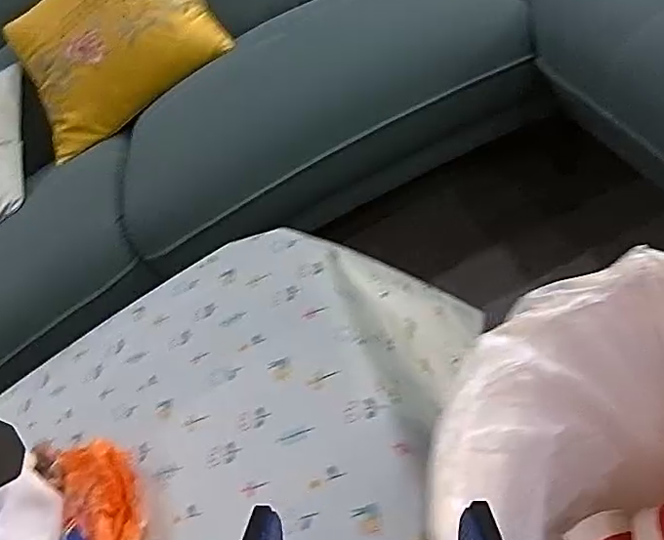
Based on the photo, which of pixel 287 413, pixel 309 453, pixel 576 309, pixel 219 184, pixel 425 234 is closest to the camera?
pixel 576 309

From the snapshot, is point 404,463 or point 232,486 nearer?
point 404,463

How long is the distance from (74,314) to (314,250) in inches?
22.83

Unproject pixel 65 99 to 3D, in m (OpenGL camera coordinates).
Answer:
(-0.543, 0.368, -1.134)

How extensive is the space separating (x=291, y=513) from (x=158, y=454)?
12.7 centimetres

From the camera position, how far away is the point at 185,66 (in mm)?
1112

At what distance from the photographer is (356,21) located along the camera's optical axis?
0.94 meters

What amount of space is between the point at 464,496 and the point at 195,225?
697 millimetres

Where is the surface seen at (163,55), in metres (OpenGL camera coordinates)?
(-0.324, 0.424, -1.097)

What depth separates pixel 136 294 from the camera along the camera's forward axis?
93.0 centimetres

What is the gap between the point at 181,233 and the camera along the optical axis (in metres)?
0.88

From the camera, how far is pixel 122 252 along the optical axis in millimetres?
900

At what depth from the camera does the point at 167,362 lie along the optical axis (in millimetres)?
465

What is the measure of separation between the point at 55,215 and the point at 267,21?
0.57 metres

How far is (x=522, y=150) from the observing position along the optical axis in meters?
1.17

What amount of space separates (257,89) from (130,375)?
0.58m

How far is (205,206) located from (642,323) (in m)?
0.68

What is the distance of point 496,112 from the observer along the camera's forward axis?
92.6 cm

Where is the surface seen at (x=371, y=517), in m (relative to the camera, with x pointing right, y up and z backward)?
(0.020, -0.126, -0.293)

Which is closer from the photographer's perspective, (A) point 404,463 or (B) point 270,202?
(A) point 404,463

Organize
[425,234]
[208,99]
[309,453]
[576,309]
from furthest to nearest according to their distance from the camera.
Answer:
[425,234] > [208,99] > [309,453] > [576,309]

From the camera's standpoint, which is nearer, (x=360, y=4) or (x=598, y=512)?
(x=598, y=512)

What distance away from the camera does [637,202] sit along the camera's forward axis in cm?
96.8
